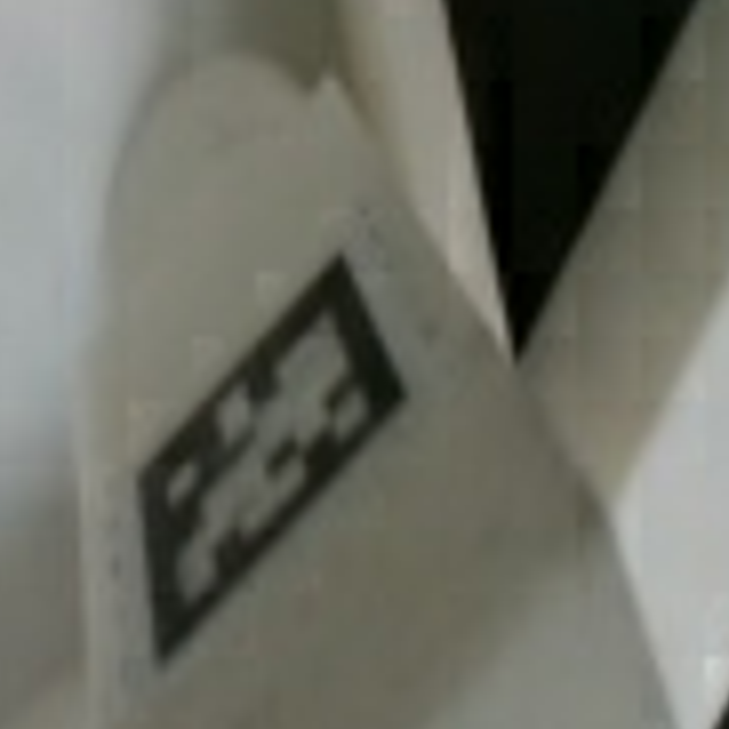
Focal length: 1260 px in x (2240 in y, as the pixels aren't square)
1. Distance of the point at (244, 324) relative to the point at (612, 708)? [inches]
1.8 in.
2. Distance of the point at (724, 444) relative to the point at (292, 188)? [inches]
2.3 in.
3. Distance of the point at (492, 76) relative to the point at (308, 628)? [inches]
3.7 in.
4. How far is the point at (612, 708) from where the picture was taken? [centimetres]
6.9 cm.
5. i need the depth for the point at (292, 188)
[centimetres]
11.8 cm.
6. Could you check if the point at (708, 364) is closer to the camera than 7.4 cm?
Nope.
